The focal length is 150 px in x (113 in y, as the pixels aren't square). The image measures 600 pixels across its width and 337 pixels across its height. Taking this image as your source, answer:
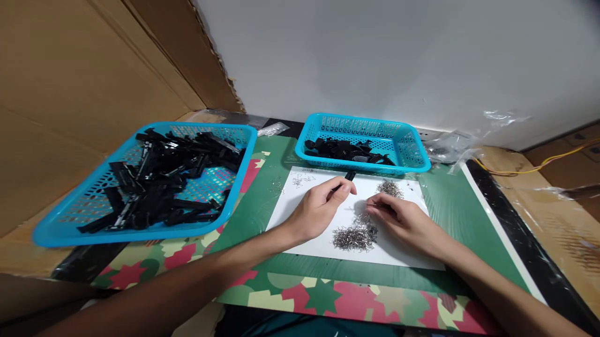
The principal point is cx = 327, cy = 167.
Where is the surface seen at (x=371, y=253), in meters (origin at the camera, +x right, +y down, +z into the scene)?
(0.071, 0.185, 0.243)

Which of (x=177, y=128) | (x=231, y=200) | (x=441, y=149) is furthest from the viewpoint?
(x=441, y=149)

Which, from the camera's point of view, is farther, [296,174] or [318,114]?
[318,114]

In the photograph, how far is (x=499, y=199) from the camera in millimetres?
347

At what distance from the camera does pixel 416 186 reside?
1.124ft

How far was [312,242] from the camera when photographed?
0.802ft

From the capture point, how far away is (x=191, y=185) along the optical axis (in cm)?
28.8

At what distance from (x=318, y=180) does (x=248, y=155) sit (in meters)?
0.15

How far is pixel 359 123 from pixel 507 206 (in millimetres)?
426

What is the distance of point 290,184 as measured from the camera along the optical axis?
1.024ft

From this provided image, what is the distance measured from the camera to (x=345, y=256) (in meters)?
0.24

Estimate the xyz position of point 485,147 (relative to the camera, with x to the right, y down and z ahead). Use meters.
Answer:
(0.476, -0.080, 0.452)

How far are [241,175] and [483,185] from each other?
21.30 inches

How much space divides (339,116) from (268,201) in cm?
32.4

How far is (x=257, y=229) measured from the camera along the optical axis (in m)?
0.25

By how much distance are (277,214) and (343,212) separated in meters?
0.12

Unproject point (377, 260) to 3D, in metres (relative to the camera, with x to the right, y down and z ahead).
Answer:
(0.078, 0.195, 0.237)

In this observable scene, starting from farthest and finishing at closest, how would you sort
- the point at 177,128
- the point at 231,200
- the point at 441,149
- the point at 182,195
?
1. the point at 441,149
2. the point at 177,128
3. the point at 182,195
4. the point at 231,200

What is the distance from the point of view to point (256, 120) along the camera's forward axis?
44.6 centimetres

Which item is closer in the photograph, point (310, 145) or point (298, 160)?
point (310, 145)

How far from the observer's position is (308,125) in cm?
36.3

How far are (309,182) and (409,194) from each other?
21.9 centimetres

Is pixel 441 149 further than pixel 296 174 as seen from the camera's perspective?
Yes
